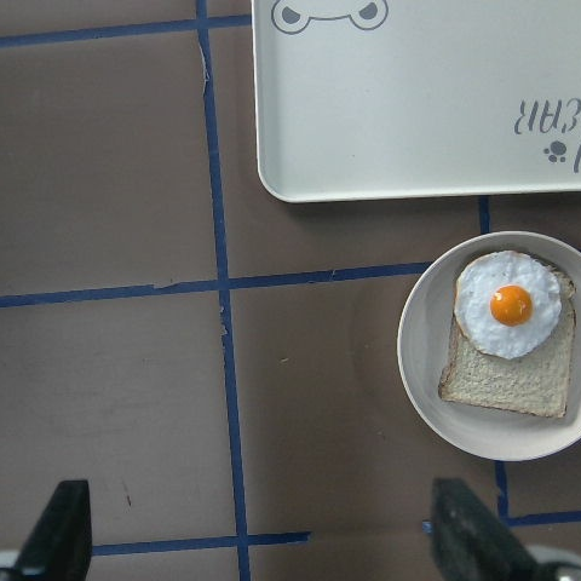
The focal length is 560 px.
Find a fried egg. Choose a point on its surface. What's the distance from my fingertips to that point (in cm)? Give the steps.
Where the fingertips would meet: pixel (256, 494), depth ≈ 16.0 cm
Fried egg: pixel (506, 303), depth ≈ 47.4 cm
Forward = object depth − fingertip depth = 47.4 − 16.0 = 31.4 cm
Right of the fingertips ≈ 23.6 cm
Down from the fingertips ≈ -4.9 cm
Straight-line distance = √(forward² + right² + down²) = √(31.4² + 23.6² + (-4.9)²) = 39.6 cm
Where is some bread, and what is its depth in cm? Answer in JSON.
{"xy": [530, 384], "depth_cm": 49.1}
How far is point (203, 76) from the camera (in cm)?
51.3
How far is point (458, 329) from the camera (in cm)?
49.4
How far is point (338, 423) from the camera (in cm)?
51.6
